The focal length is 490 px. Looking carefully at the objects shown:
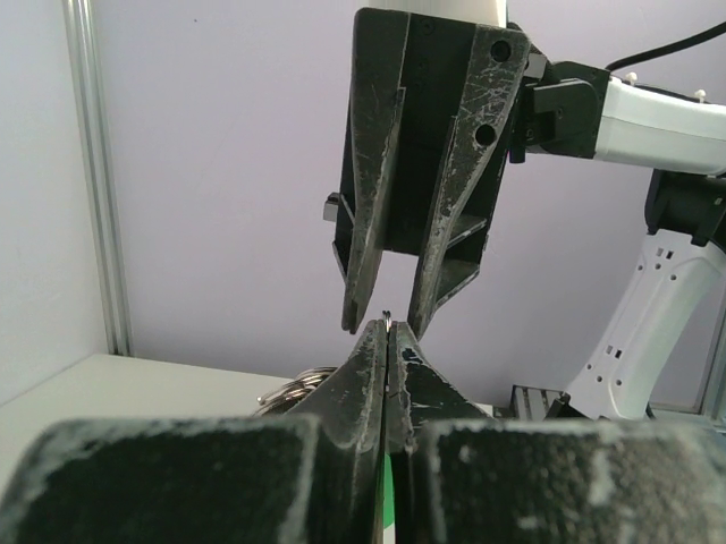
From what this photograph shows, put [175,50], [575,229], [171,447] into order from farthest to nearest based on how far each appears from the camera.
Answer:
[175,50]
[575,229]
[171,447]

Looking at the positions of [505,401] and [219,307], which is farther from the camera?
[219,307]

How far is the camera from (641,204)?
0.689 m

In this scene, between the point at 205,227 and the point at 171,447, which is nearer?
the point at 171,447

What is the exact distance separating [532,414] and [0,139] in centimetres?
85.0

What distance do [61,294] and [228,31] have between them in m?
0.497

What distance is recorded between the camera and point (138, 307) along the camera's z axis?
3.040ft

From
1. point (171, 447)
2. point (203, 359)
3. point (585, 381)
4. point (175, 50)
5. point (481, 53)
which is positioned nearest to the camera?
point (171, 447)

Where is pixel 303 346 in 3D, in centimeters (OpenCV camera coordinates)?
(-10.3, 13.1, 87.3)

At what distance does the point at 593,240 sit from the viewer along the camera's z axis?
2.353ft

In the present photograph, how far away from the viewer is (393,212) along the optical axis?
220 millimetres

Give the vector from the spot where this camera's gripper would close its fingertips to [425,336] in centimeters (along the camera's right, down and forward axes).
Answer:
(9.9, 8.9, 66.5)

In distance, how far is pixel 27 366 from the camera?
77.1 cm

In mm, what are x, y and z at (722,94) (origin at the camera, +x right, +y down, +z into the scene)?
(497, -246, 641)

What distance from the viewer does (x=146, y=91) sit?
81.5cm

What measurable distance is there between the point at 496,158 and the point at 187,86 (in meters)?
0.727

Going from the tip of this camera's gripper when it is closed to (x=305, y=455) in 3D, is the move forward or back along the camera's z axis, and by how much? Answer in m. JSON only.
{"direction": "back", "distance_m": 0.115}

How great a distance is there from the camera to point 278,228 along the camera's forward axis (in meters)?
0.827

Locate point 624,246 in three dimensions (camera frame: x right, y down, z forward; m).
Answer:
(0.394, -0.038, 0.710)

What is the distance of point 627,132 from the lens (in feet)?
1.099

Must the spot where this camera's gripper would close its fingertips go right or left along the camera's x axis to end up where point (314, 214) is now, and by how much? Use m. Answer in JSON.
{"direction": "left", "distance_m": 0.085}

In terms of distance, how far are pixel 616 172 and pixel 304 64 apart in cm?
49.1

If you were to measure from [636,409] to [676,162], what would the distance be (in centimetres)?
22.2

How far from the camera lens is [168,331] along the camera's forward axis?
926 millimetres

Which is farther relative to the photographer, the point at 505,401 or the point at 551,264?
the point at 505,401

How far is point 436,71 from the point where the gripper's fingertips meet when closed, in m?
0.109

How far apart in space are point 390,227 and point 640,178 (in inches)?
24.07
